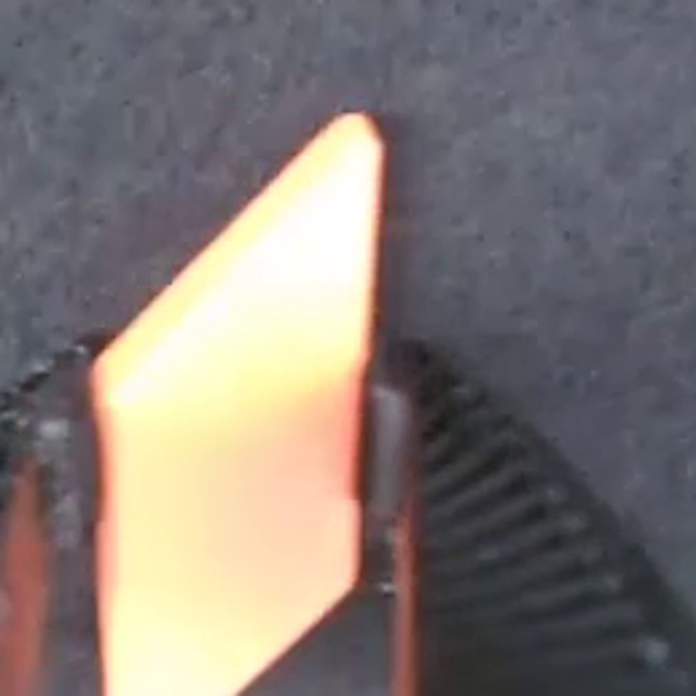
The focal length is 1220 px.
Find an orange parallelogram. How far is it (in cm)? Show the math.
Location: (227, 396)
Edges: (101, 447), (356, 462)
Size in pixels = √((356 - 101)² + (462 - 447)²) = 255 px
True size ≈ 2.4 cm
Depth = focal length · true size / size in pixels = 1220 · 2.4 / 255 = 11.5 cm
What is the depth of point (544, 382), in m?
0.119
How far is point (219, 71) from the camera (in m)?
0.106
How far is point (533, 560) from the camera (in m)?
0.096
